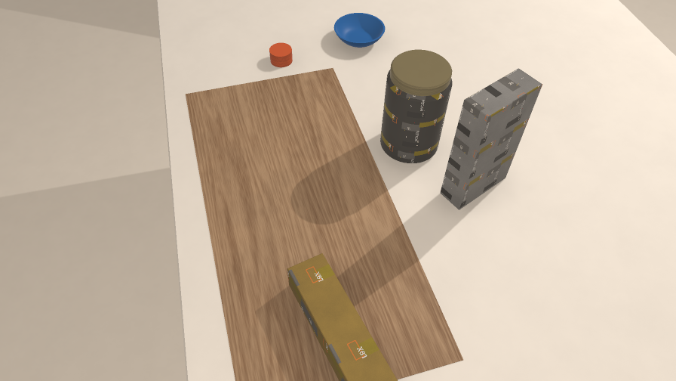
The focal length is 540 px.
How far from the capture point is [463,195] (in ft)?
2.27

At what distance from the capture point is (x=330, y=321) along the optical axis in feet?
1.88

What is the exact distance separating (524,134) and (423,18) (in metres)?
0.32

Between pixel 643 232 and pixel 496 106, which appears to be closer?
pixel 496 106

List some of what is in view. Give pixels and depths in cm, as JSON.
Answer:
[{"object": "box", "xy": [488, 136], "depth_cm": 62.0}, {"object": "bowl", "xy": [359, 29], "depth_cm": 96.0}, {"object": "cylinder", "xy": [281, 54], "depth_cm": 88.5}, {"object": "jar", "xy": [415, 105], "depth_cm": 67.7}]

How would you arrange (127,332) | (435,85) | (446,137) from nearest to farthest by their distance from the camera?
(435,85), (446,137), (127,332)

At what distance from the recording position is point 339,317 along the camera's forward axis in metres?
0.58

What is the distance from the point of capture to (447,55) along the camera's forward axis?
0.93 metres

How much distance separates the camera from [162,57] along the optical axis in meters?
0.91

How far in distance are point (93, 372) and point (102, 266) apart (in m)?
0.32

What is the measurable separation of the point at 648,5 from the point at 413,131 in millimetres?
2314

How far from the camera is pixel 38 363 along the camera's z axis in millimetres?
1394

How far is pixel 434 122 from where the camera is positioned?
2.321 feet

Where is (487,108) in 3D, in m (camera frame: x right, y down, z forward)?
(0.165, -0.090, 0.595)

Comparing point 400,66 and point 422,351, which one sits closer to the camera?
point 422,351

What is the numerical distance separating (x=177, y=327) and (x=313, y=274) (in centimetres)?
98.2

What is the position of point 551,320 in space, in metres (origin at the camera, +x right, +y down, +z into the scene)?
(0.245, 0.150, 0.621)

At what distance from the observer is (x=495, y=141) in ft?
2.11
